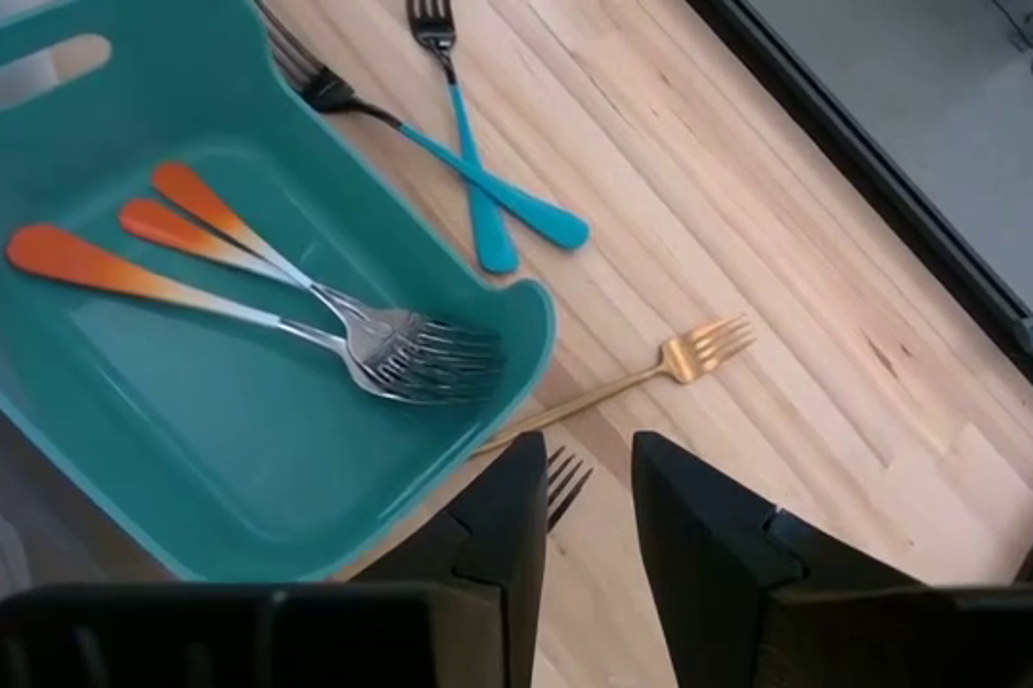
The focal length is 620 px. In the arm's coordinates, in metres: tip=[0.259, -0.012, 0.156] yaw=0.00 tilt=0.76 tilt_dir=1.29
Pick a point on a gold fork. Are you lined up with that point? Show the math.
Gold fork: at (699, 352)
Where the gripper would land if lowered vertically: (463, 528)
Offset right in the picture ≈ 0.121 m
Offset up in the picture ≈ 0.093 m
Picture right, in the arm's axes = (cos(yaw), sin(yaw)) = (cos(0.00), sin(0.00)) = (1.000, 0.000)
Picture up, in the arm's axes = (-sin(yaw), cos(yaw)) = (0.000, 1.000)
Move = offset right × picture right + offset up × picture up = 0.121 × (1.000, 0.000) + 0.093 × (0.000, 1.000) = (0.121, 0.093) m
Target = tip + move = (0.259, -0.012) + (0.121, 0.093) = (0.380, 0.081) m
Distance to move = √(0.121² + 0.093²) = 0.153 m
Lined up (within 0.02 m)? 0.153 ≥ 0.02, so no
